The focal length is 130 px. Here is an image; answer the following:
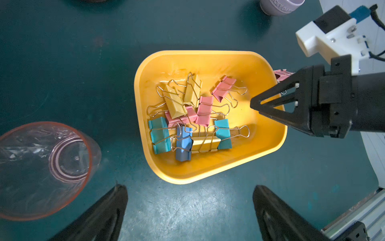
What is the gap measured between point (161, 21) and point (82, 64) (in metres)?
0.154

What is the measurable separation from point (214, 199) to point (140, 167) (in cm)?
13.8

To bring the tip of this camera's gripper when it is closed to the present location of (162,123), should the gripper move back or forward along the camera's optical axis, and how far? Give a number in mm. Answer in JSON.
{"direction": "forward", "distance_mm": 110}

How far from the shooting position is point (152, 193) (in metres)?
0.208

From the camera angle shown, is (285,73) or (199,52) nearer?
(199,52)

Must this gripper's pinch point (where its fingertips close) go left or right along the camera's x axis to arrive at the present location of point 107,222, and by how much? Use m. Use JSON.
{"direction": "left", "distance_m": 0.048}

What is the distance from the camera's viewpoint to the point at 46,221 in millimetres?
164

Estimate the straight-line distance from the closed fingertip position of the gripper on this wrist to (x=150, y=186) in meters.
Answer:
0.138

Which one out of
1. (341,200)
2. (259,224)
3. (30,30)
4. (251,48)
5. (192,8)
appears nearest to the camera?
(259,224)

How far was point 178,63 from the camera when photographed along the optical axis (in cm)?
20.6

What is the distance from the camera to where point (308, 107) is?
146 mm

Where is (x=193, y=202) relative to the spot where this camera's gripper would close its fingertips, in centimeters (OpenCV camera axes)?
(0.5, 8.4, 13.0)

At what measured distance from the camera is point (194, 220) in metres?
0.222

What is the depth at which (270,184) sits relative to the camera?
0.929 feet

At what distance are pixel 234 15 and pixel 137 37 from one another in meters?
0.241

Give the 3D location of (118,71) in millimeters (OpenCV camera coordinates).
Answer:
(-117, -67, 218)

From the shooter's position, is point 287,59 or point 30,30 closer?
point 30,30

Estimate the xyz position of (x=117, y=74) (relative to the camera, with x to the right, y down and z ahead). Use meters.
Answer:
(-0.117, -0.063, 0.217)

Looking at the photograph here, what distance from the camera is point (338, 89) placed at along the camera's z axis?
0.130m

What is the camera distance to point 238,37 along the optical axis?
0.321m

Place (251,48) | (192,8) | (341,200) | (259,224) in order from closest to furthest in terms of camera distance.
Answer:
(259,224) → (192,8) → (251,48) → (341,200)

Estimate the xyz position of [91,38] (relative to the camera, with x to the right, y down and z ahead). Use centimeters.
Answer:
(-15.6, -11.5, 21.3)

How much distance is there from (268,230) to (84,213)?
0.102 meters

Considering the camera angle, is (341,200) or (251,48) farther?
(341,200)

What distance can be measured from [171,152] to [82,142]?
126 mm

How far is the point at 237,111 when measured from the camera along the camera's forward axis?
0.282 m

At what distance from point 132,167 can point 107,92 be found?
0.114 meters
